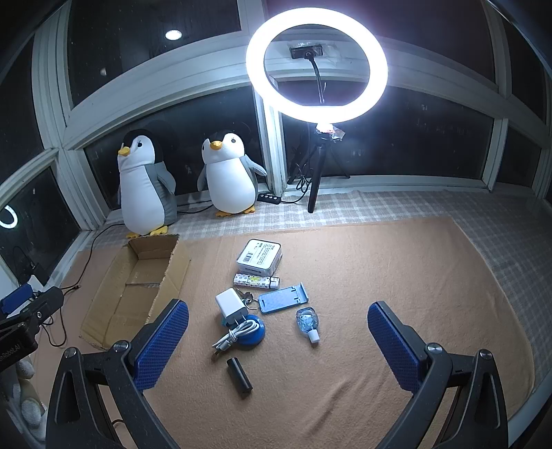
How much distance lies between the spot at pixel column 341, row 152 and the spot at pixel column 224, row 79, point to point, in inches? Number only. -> 14.7
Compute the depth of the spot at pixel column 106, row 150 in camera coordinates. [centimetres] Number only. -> 49.7
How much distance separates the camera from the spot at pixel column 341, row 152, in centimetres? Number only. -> 55.8
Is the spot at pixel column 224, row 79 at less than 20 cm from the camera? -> no
